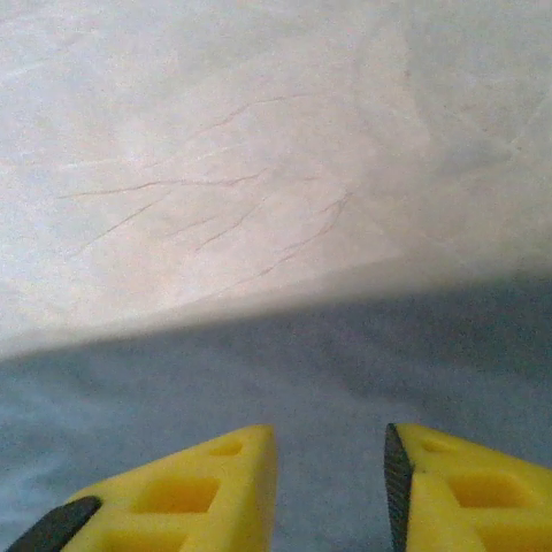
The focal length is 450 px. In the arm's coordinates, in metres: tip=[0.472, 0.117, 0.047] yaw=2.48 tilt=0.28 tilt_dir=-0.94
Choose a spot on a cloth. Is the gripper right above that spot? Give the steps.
Cloth: pixel (421, 358)
Where the gripper would land: (361, 365)
Error right in the picture ≈ 0.016 m
Error up in the picture ≈ 0.005 m
Picture right, in the arm's axes = (cos(yaw), sin(yaw)) = (cos(2.48), sin(2.48)) = (-0.789, 0.614)
Picture up, in the arm's axes = (-sin(yaw), cos(yaw)) = (-0.614, -0.789)
Move = error right × picture right + error up × picture up = 0.016 × (-0.789, 0.614) + 0.005 × (-0.614, -0.789) = (-0.016, 0.006) m
New position = tip + move = (0.472, 0.117) + (-0.016, 0.006) = (0.456, 0.123) m
Length of the move = √((-0.016)² + 0.006²) = 0.017 m
Lined up (within 0.02 m)? 0.017 < 0.02, so yes
